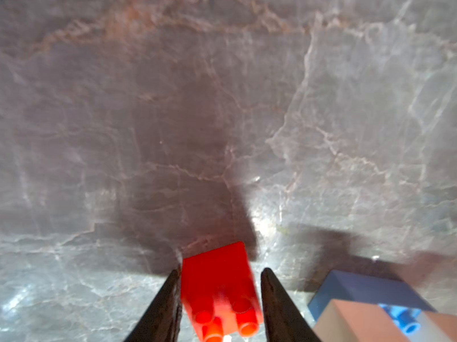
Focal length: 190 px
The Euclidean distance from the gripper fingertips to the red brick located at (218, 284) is 0.012 m.
